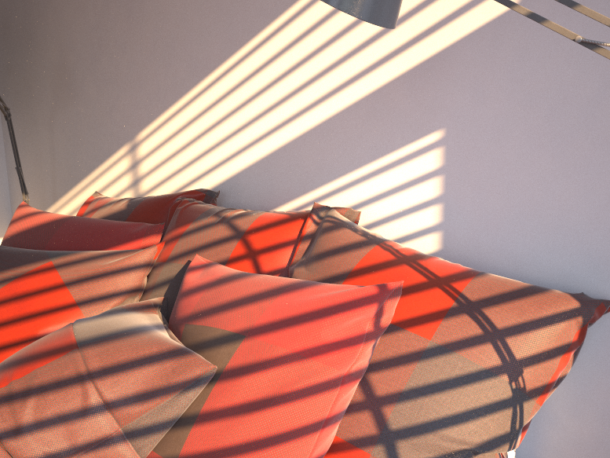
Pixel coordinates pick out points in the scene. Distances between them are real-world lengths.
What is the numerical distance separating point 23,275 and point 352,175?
997 mm

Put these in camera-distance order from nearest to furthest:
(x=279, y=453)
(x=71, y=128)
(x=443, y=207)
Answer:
(x=279, y=453) < (x=443, y=207) < (x=71, y=128)

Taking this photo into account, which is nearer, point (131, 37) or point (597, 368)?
point (597, 368)

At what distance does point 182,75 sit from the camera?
101 inches

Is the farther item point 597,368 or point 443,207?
point 443,207

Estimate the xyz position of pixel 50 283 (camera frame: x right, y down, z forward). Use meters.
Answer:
(-0.72, 0.16, 1.97)

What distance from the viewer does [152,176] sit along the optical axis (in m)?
2.82

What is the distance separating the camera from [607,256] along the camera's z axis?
4.78 ft

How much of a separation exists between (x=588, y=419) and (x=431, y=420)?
445mm

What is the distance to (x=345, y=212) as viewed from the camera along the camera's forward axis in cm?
184

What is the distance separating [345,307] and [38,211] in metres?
1.56

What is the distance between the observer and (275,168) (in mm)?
2240

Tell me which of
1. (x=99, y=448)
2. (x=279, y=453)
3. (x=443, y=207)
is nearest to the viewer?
(x=279, y=453)

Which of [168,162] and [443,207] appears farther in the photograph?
[168,162]

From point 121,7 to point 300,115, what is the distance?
1146mm

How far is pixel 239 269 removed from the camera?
1846mm

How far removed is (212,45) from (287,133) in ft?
1.59

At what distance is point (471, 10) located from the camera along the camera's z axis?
5.38 feet

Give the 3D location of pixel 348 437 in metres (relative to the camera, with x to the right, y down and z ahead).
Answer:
(0.09, 0.41, 1.35)

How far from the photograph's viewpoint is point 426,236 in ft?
5.94

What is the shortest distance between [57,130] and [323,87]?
190 centimetres

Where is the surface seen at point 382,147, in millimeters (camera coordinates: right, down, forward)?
(210, -219, 1890)

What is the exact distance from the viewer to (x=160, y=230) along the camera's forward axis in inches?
85.2
